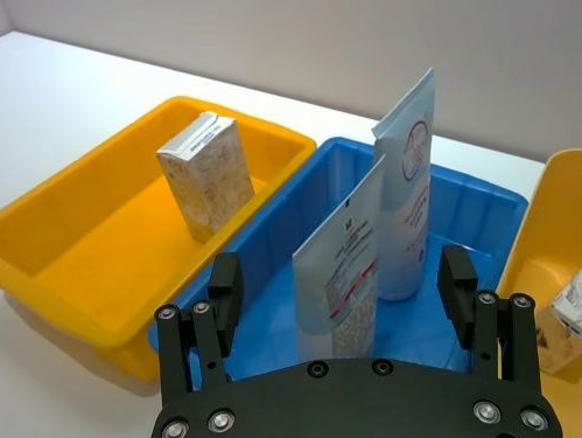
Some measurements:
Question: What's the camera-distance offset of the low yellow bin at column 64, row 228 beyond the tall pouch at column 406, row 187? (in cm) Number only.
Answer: 15.6

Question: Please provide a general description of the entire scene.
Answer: A black two-fingered gripper is positioned over a blue bin holding two upright pouches. A yellow bin to the left contains a small box, and another yellow container is partly visible at the right edge. The containers rest on a white surface in front of a plain, light-coloured wall.

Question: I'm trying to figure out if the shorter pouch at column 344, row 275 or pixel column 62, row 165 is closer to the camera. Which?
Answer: shorter pouch at column 344, row 275

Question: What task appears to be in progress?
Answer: The gripper appears to be picking or sorting packaged items among the bins.

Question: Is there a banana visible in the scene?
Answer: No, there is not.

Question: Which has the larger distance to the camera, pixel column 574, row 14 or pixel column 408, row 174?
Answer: pixel column 574, row 14

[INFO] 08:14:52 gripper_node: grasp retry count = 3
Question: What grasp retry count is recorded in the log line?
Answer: The recorded grasp retry count is 3.

